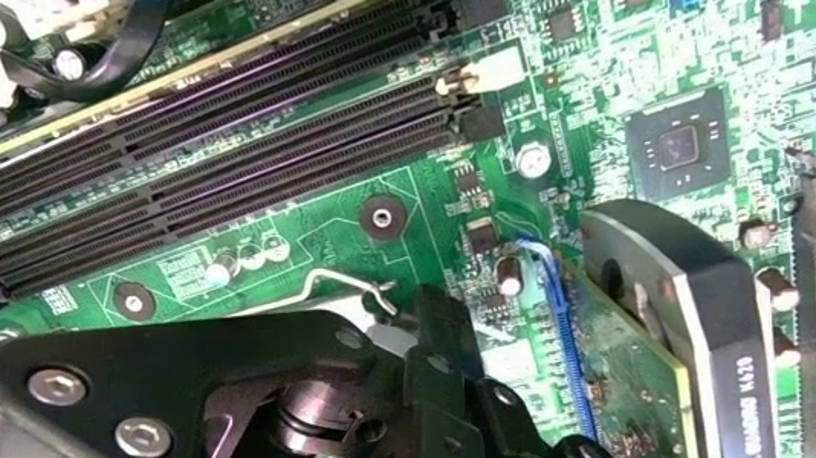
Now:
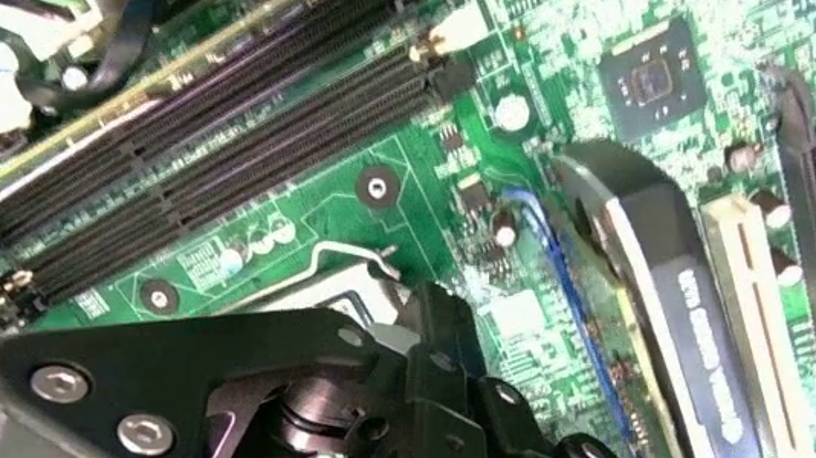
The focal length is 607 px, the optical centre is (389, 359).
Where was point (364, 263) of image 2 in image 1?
[360, 294]
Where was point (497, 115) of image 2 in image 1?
[517, 160]
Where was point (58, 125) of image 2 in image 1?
[45, 111]
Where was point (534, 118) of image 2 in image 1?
[554, 168]
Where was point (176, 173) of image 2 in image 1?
[168, 175]
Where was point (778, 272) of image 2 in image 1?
[777, 351]
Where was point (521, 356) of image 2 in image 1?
hidden
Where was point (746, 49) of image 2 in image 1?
[776, 129]
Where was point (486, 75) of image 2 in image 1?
[512, 118]
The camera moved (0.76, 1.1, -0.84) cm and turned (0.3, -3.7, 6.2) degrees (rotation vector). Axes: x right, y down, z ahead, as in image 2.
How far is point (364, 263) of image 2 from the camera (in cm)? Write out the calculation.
In image 1: (360, 294)
Lens distortion: small
With the camera's turn undone = (360, 294) rotated by (-0.3, 3.7, -6.2) degrees = (392, 299)
Disparity in y = 299 - 263 = 36 px
Pixels from centre = 299 - 359 = -60 px
Depth = (focal length * move down - pixels from centre * move ahead) / disparity = (607 * 1.1 - (-60) * (-0.84)) / 36 = (667.7 - 50.4) / 36 = 617.3 / 36 = 17.1 cm
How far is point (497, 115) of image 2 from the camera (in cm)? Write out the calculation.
In image 1: (517, 160)
Lens distortion: small
With the camera's turn undone = (517, 160) rotated by (-0.3, 3.7, -6.2) degrees = (536, 146)
Disparity in x = 536 - 497 = 39 px
Pixels from centre = 536 - 389 = 147 px
Depth = (focal length * move right - pixels from centre * move ahead) / disparity = (607 * 0.76 - 147 * (-0.84)) / 39 = (461.32 - (-123.48)) / 39 = 584.8 / 39 = 15.0 cm
